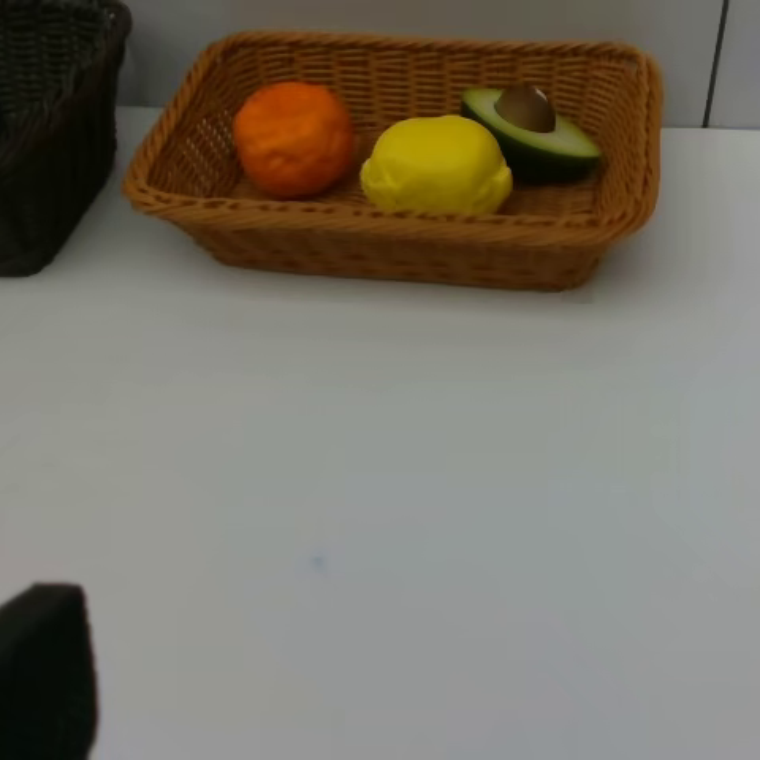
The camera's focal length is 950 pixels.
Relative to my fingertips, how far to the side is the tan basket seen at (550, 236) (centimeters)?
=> Right by 5.1 cm.
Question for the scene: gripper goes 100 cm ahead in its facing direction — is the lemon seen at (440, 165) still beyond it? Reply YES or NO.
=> NO.
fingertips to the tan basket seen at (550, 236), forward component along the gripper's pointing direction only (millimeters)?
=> 381 mm.
